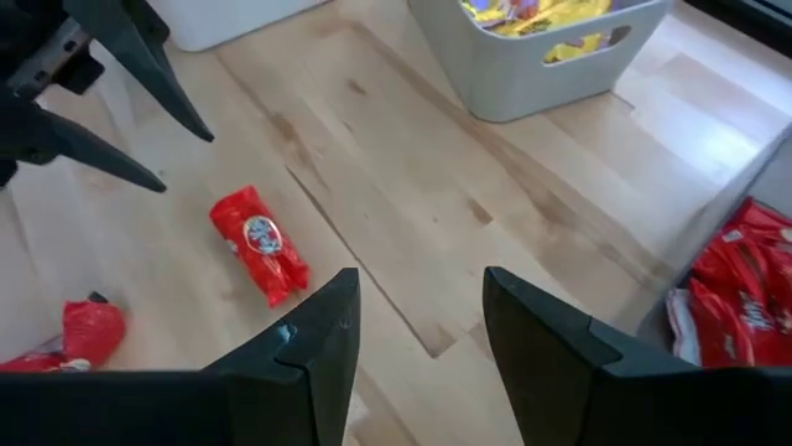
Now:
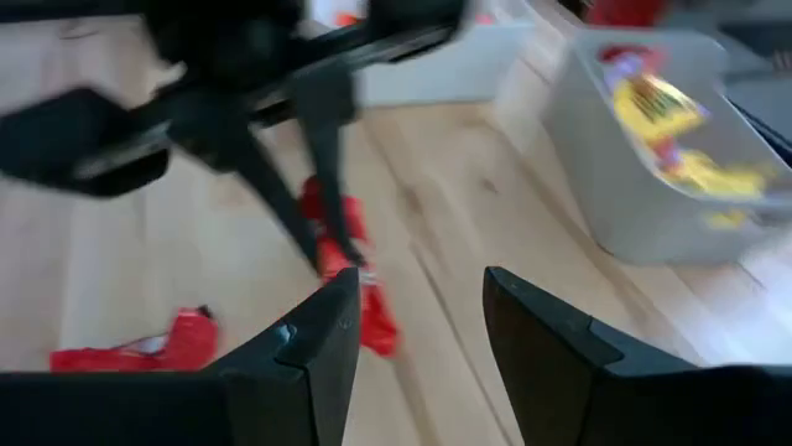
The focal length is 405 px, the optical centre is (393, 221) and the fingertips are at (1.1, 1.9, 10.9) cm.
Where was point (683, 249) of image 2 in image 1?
[548, 94]
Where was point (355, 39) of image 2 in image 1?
out of view
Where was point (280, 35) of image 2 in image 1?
out of view
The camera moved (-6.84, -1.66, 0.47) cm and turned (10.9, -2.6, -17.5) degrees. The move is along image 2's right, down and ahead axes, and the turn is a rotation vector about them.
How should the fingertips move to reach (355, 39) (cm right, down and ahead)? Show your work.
In image 1: out of view, so can't triangulate
Depth ≈ 16.1 cm
Right of the camera = (x - centre x) · depth / focal length = (355 - 393) · 16.1 / 405 = -1.5 cm
Down from the camera = (y - centre y) · depth / focal length = (39 - 221) · 16.1 / 405 = -7.2 cm
From the fingertips = (right, down, depth) - fingertips = (-1.5, -7.2, 16.1) - (1.1, 1.9, 10.9) = (-2.6, -9.1, 5.2) cm
Between the fingers? no
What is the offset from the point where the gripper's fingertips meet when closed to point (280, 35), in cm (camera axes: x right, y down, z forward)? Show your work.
In image 1: out of view, so can't triangulate
Depth ≈ 15.2 cm
Right of the camera = (x - centre x) · depth / focal length = (280 - 393) · 15.2 / 405 = -4.2 cm
Down from the camera = (y - centre y) · depth / focal length = (35 - 221) · 15.2 / 405 = -7.0 cm
From the fingertips = (right, down, depth) - fingertips = (-4.2, -7.0, 15.2) - (1.1, 1.9, 10.9) = (-5.3, -8.9, 4.3) cm
Between the fingers? no
